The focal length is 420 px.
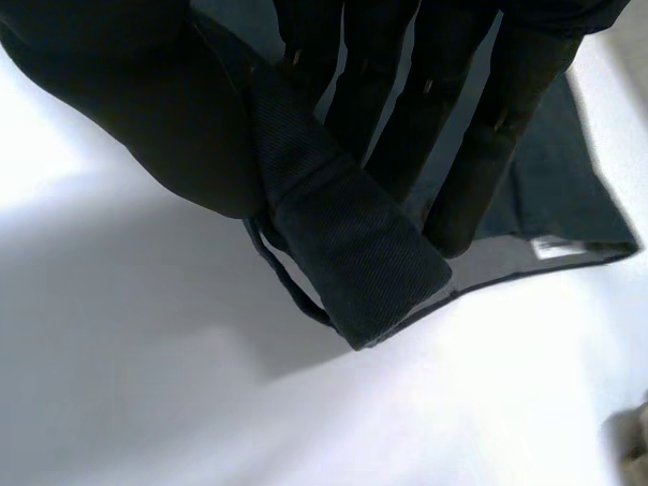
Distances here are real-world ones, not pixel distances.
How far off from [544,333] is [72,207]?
0.280 metres

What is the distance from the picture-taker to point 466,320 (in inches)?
9.62

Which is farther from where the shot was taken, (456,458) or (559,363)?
(559,363)

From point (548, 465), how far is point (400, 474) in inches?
4.30

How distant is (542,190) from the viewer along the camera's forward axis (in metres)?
0.330

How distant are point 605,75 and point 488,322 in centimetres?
47.8

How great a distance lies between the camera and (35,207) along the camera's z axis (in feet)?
0.507

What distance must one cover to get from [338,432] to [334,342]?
0.126ft

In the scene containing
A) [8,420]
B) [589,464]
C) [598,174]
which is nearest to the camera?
[8,420]

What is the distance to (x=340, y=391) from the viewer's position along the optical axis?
18.8 cm

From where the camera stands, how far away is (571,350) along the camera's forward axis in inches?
11.42

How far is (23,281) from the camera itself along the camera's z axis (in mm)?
146

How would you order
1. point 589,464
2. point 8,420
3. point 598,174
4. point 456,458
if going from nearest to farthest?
point 8,420 → point 456,458 → point 589,464 → point 598,174

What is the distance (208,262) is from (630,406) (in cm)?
31.9

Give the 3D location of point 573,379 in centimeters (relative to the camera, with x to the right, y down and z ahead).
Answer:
(16.5, 9.0, 28.0)

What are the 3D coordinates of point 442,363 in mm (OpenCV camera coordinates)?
(63, 64, 224)

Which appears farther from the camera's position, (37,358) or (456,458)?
(456,458)

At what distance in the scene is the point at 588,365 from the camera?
29.5 cm

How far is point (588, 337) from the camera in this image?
0.307 meters

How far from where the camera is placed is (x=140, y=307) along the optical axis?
160 mm

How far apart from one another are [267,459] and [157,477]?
0.133 feet

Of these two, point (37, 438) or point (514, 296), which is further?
point (514, 296)

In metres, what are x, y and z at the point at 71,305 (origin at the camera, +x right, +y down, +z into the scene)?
(-0.091, 0.022, 0.150)
